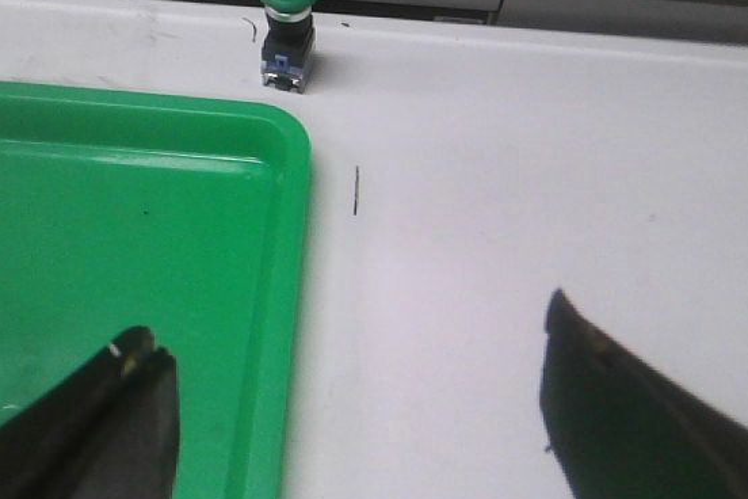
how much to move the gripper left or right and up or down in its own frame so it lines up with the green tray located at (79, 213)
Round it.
left by 16cm and down by 8cm
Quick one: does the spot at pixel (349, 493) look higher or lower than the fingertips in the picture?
lower
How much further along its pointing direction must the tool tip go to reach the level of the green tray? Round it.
26cm
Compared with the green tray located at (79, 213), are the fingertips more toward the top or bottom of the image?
bottom
